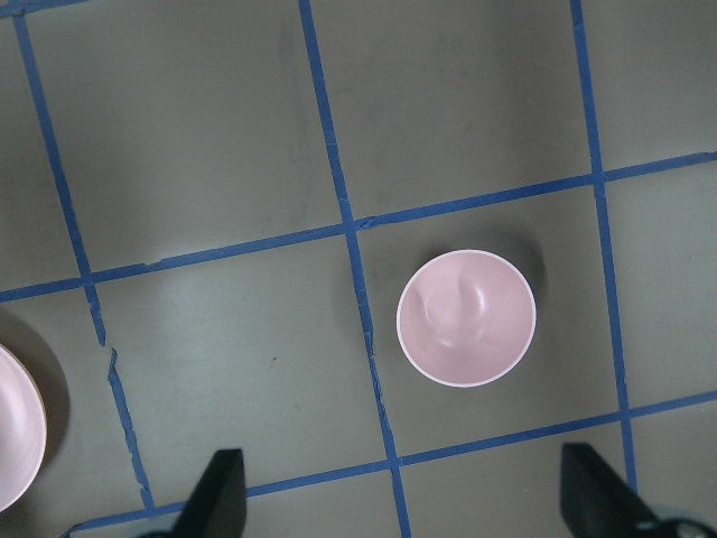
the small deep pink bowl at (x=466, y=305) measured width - 11.8 centimetres.
